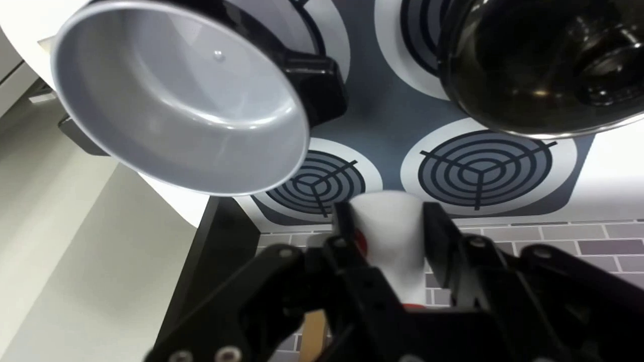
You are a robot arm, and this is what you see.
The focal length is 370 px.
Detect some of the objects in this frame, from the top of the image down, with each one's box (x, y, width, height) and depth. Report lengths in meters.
- gray cooking pot: [51, 0, 296, 196]; 0.248 m
- black metal pot: [438, 0, 206, 139]; 0.161 m

